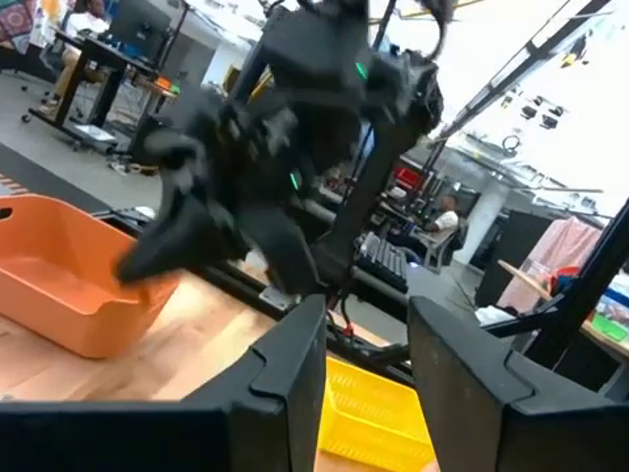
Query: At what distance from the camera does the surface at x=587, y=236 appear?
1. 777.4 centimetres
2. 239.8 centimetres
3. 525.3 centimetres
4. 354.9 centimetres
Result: 4.
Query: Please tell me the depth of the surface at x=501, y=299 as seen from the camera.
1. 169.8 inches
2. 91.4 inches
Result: 1.
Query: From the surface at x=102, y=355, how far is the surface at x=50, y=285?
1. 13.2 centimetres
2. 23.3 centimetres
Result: 1.
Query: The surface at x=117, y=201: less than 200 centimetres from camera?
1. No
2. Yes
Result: 1.
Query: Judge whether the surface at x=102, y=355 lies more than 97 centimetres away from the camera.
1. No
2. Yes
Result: 1.
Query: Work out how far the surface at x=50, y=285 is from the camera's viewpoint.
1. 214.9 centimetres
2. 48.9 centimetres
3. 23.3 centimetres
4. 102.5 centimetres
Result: 2.
